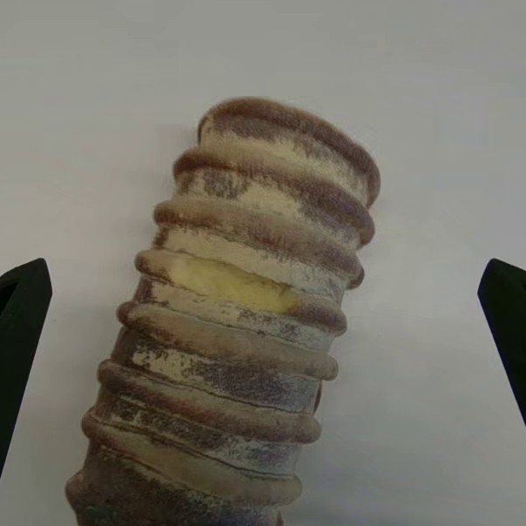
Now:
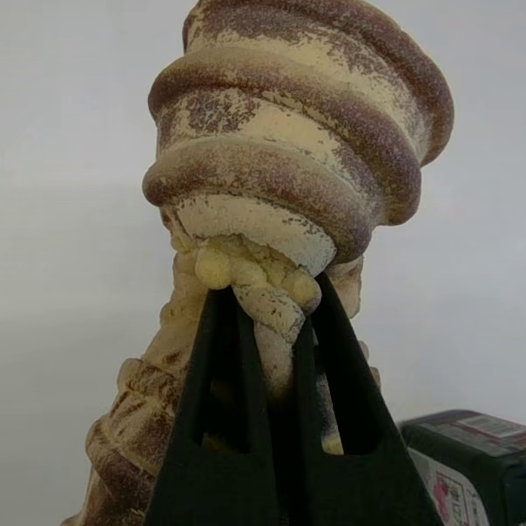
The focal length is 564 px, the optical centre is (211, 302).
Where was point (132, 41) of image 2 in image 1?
out of view
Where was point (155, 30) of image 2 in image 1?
out of view
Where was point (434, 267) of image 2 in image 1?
out of view
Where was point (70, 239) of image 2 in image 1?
out of view
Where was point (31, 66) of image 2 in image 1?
out of view
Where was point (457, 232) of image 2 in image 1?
out of view
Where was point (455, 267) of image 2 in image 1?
out of view
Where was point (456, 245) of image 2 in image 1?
out of view
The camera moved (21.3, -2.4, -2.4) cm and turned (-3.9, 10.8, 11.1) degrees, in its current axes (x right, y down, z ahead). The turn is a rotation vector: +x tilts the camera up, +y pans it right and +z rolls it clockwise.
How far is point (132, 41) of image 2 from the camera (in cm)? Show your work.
Match in image 1: out of view, so can't triangulate
Depth by eye ≈ 28.6 cm
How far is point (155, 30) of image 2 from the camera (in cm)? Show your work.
Match in image 1: out of view, so can't triangulate
Depth by eye ≈ 28.8 cm
